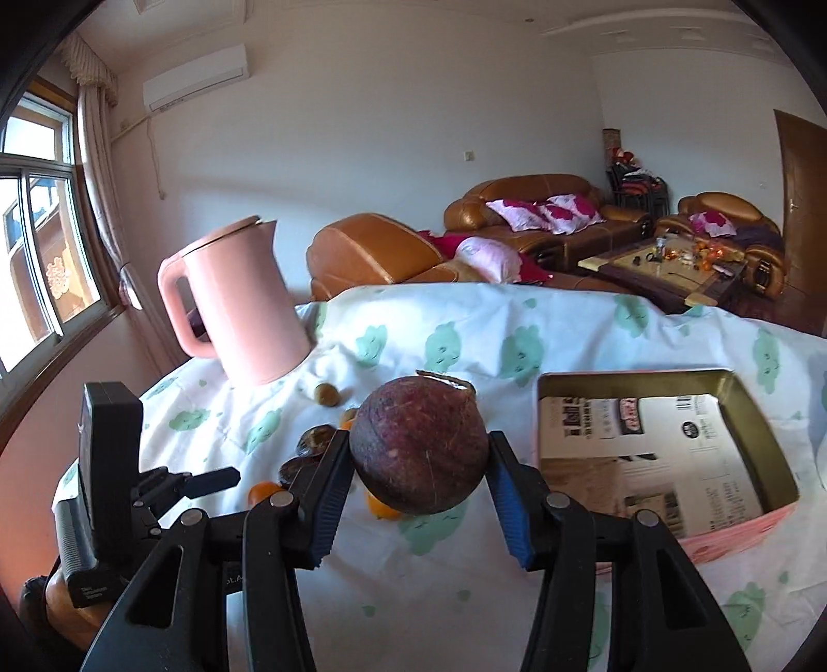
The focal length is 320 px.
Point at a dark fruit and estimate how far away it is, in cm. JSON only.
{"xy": [417, 434], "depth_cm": 9.3}
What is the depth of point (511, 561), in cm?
15.7
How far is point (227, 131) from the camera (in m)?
1.52
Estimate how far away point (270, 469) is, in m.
0.25
